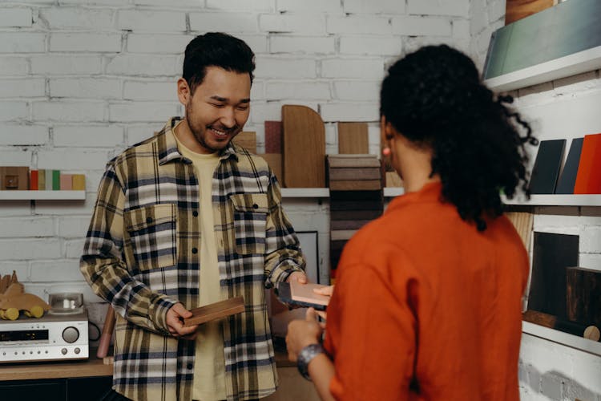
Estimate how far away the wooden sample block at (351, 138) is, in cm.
263.3
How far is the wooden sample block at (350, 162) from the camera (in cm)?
248.0
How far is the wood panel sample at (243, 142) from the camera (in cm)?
249.0
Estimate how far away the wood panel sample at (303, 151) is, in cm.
252.9
